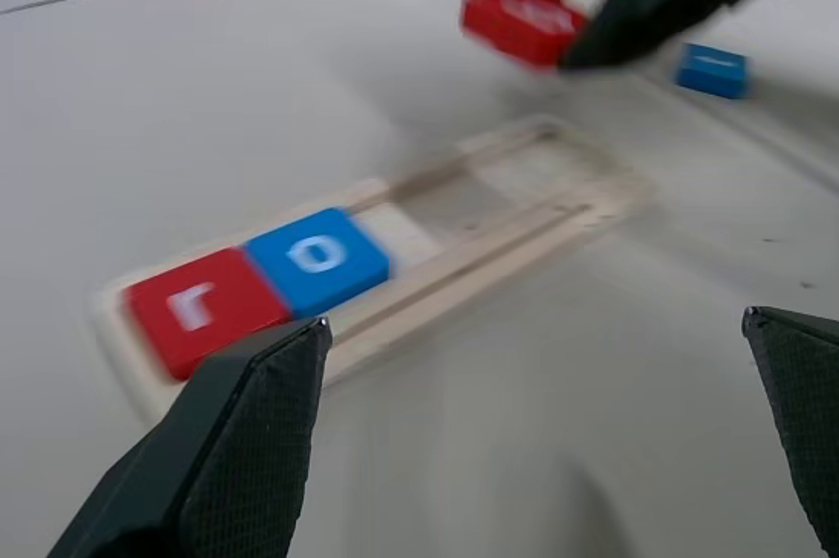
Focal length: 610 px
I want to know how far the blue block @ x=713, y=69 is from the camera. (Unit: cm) 28.0 cm.
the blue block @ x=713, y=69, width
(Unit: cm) 3.2 cm.
